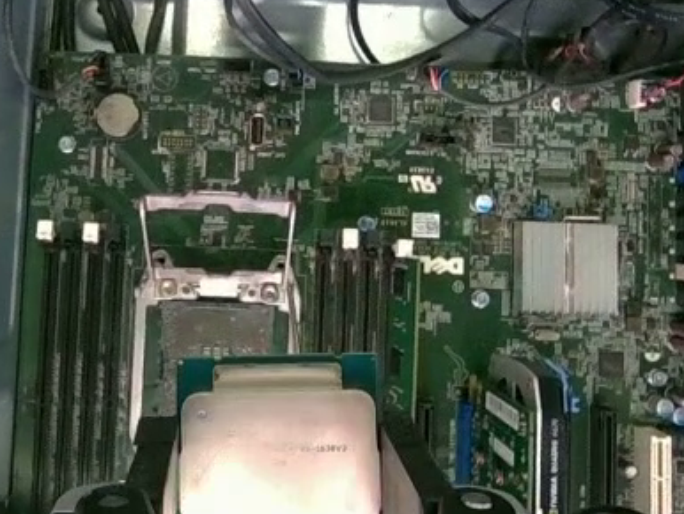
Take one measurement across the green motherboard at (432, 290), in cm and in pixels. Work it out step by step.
Real size ≈ 30.1 cm
Endpoints: (24, 282), (674, 296)
Apparent size = √((674 − 24)² + (296 − 282)²) = 650 px
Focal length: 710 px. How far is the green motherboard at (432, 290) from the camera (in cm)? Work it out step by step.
Depth = focal length × real size ÷ apparent size = 710 × 30.1 ÷ 650 = 32.9 cm
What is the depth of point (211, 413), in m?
0.150
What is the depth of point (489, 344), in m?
0.321
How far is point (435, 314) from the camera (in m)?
0.323
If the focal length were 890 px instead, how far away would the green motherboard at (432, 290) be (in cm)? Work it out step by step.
Depth = focal length × real size ÷ apparent size = 890 × 30.1 ÷ 650 = 41.2 cm
